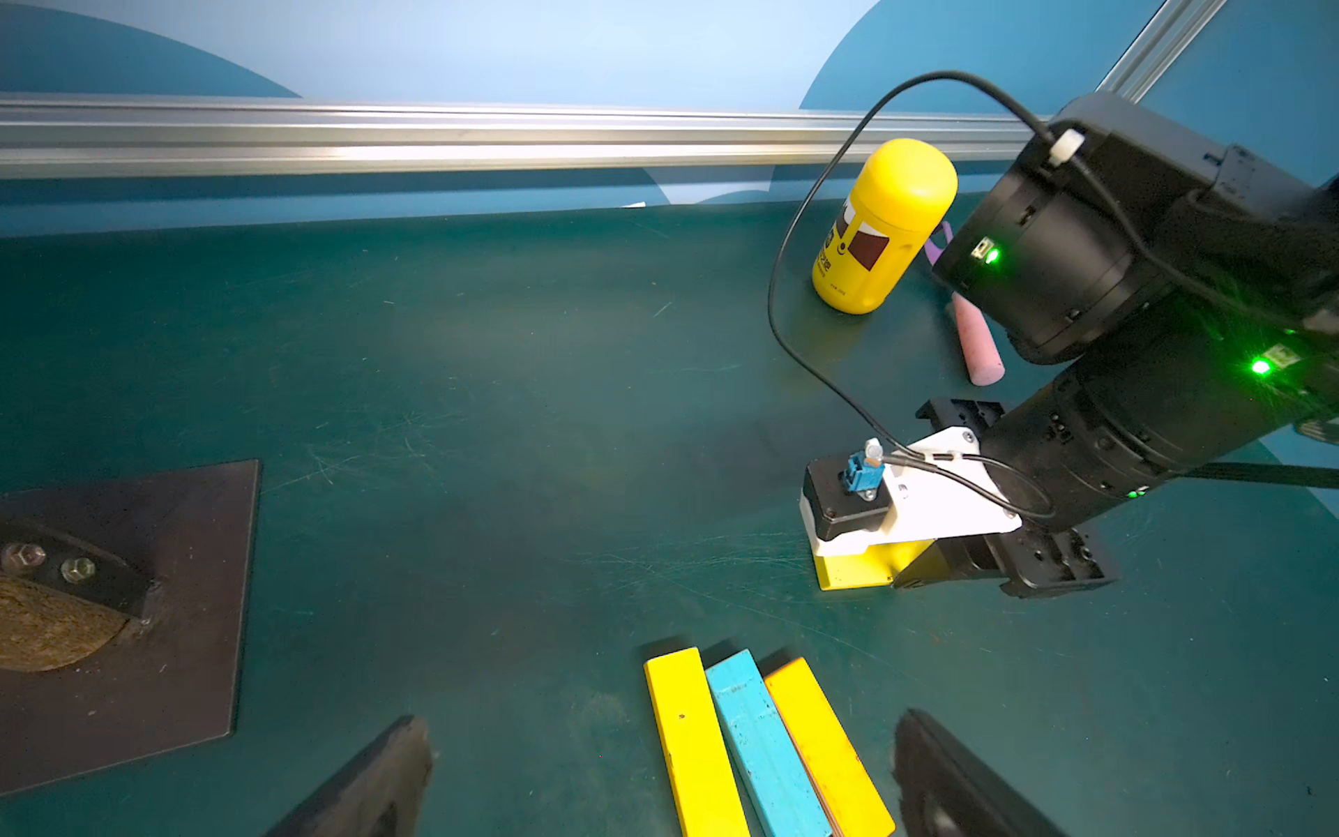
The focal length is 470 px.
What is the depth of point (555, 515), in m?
0.288
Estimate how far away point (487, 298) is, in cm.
35.7
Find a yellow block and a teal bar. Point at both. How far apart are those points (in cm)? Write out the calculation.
Yellow block: pixel (708, 806), depth ≈ 22.5 cm
Teal bar: pixel (760, 745), depth ≈ 24.0 cm
Offset across the image ≈ 3.3 cm
Depth offset = 24.0 - 22.5 = 1.5 cm
Straight-line distance = √(offset across the image² + depth offset²) = √(3.3² + 1.5²) = 3.6 cm
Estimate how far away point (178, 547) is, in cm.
24.5
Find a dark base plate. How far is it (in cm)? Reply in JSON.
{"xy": [146, 699], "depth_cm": 21.5}
